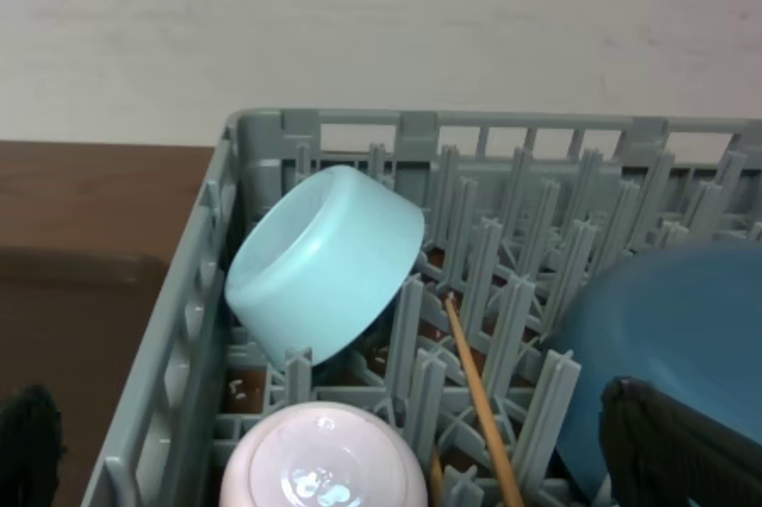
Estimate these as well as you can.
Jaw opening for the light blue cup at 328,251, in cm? Approximately 9.9 cm
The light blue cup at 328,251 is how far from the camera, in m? Approximately 0.251 m
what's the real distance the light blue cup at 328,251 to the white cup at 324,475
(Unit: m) Approximately 0.115 m
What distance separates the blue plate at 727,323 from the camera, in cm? Approximately 22.6 cm
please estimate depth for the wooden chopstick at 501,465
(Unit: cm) Approximately 25.1 cm
